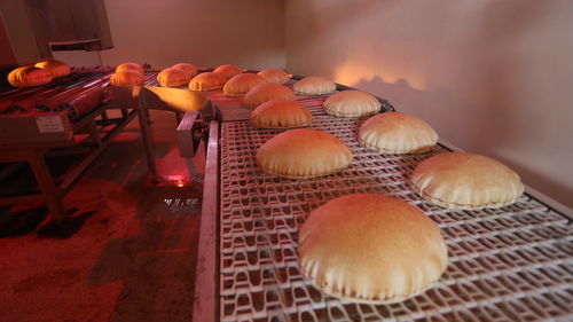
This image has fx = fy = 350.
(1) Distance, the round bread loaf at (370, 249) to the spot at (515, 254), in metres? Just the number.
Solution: 0.186
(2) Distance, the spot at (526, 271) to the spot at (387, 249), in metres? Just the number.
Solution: 0.170
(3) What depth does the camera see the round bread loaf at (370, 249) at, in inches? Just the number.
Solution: 16.4
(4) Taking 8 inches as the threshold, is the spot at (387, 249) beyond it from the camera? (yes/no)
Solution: Yes
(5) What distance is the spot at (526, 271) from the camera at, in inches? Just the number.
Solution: 16.6
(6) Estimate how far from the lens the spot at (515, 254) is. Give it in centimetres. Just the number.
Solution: 43.7
